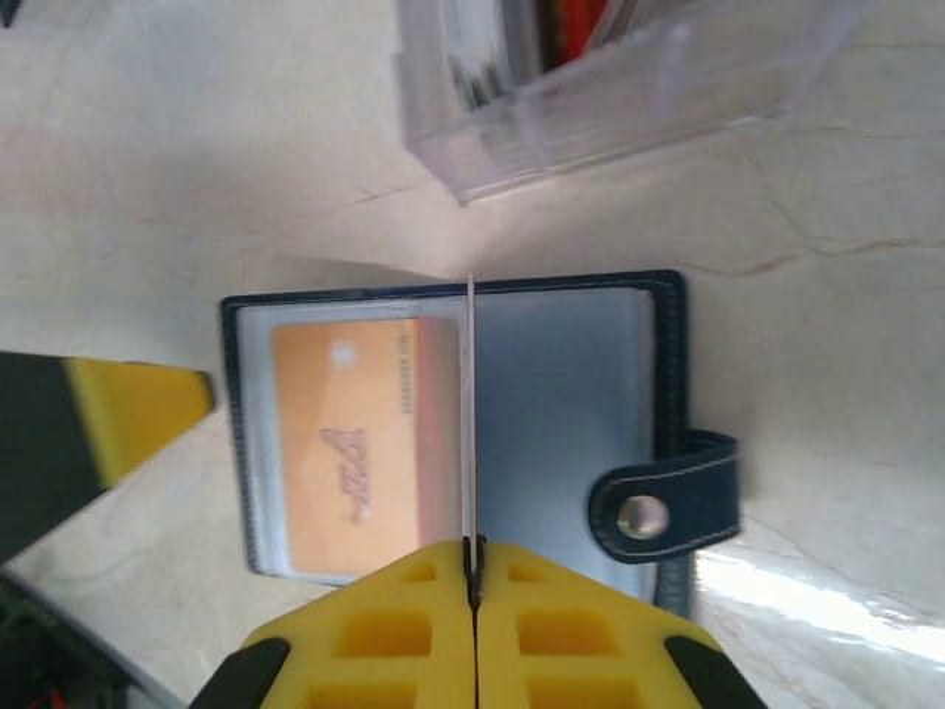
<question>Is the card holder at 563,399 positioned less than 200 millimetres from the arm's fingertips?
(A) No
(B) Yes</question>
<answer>(B) Yes</answer>
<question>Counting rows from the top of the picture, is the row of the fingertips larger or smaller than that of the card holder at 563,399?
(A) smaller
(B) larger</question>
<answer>(B) larger</answer>
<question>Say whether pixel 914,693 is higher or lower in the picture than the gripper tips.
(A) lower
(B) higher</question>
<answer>(A) lower</answer>
